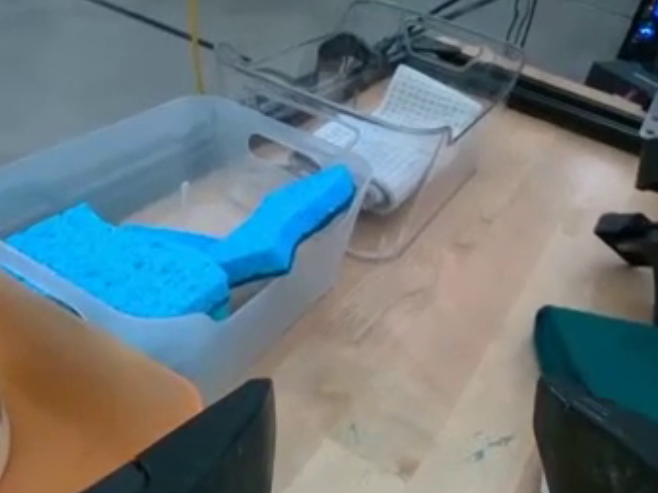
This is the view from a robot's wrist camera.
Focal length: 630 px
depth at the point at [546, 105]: 28in
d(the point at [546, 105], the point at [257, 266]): 21in
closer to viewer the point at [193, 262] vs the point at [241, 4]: the point at [193, 262]
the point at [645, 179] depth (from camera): 17in
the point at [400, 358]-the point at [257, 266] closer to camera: the point at [257, 266]
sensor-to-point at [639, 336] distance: 16in
